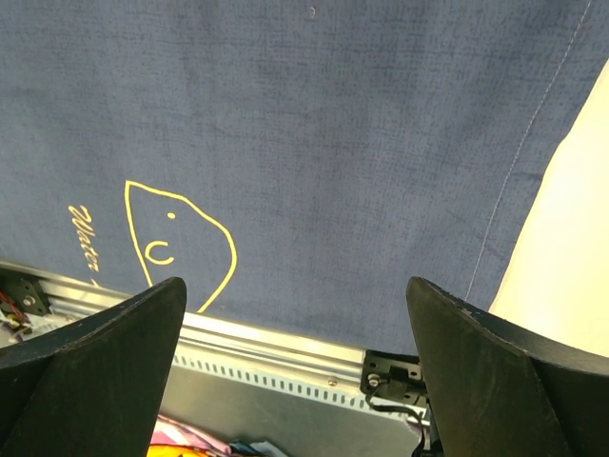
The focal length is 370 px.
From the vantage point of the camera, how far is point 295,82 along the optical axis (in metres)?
0.24

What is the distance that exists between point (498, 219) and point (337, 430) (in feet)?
1.17

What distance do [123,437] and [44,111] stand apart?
0.31m

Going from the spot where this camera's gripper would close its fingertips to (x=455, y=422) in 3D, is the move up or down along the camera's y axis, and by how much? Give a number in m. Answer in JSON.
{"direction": "down", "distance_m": 0.033}

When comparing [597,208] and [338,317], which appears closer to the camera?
[597,208]

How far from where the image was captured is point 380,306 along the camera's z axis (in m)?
0.33

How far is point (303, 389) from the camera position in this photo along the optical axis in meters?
0.45

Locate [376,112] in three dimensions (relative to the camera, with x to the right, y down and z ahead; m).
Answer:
(0.046, -0.076, 0.237)

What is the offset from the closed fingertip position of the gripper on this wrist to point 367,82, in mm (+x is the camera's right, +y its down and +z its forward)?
(43, -112, 78)

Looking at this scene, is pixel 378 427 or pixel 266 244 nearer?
pixel 266 244

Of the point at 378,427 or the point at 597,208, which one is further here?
the point at 378,427

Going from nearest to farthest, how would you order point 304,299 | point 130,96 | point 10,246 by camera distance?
point 130,96, point 304,299, point 10,246

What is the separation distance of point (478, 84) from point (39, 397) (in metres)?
0.24

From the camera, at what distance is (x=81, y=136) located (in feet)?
1.02

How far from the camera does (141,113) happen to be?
0.927 ft

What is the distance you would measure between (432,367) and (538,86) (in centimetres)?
17.8

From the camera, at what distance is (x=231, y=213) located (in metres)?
0.32

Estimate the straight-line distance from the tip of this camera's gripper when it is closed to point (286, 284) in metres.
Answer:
0.20

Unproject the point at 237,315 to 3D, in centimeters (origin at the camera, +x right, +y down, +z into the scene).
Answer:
(-7.1, 8.9, 39.4)

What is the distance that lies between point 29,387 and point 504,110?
0.25 meters

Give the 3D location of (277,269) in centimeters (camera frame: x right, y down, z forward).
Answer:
(-2.5, 3.5, 34.1)

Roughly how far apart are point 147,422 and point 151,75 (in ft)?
0.77

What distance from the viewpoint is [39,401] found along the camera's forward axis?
0.07 meters

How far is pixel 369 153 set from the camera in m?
0.26

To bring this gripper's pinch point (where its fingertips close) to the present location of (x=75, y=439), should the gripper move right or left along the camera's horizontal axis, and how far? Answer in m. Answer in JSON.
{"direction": "left", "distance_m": 0.044}

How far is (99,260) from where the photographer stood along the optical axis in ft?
1.32

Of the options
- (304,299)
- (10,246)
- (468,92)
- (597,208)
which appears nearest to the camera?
(468,92)
